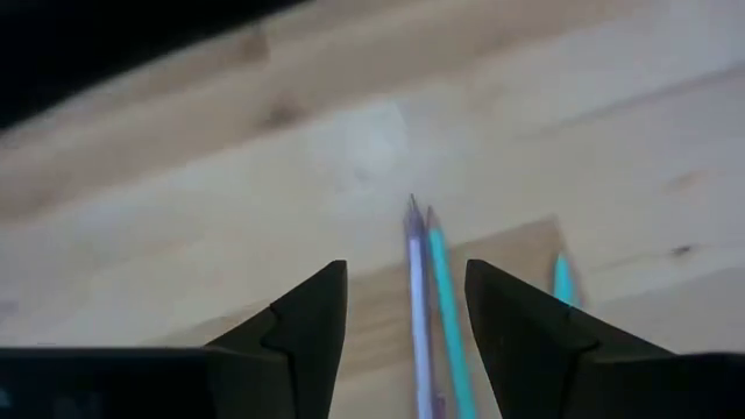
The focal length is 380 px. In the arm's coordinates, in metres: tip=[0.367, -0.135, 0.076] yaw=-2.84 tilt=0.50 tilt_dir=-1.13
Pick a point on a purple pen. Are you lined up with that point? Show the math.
Purple pen: at (427, 397)
Spot straight below the gripper: (408, 273)
Gap right in the image: about 0.009 m
Gap up in the image: about -0.059 m
Image right, in the arm's axes = (cos(yaw), sin(yaw)) = (cos(-2.84), sin(-2.84)) = (-0.955, -0.297)
Image up, in the arm's axes = (-sin(yaw), cos(yaw)) = (0.297, -0.955)
Move = gap right * image right + gap up * image up = 0.009 * (-0.955, -0.297) + (-0.059) * (0.297, -0.955) = (-0.026, 0.054) m
New position = tip + move = (0.367, -0.135) + (-0.026, 0.054) = (0.341, -0.081) m
Distance to move = sqrt((-0.026)^2 + 0.054^2) = 0.060 m
Lined up (within 0.02 m)? 0.060 >= 0.02, so no
